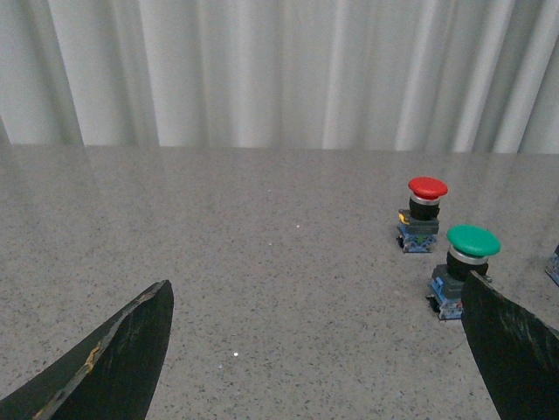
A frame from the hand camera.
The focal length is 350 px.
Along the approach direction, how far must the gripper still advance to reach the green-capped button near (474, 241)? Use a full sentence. Depth-wise, along the approach, the green-capped button near (474, 241) lies in front of the fingers by 14.9 cm.
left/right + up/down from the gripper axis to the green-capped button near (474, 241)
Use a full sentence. The sideways and vertical offset from the gripper's axis to the green-capped button near (474, 241) is 14.6 cm right and 8.5 cm down.
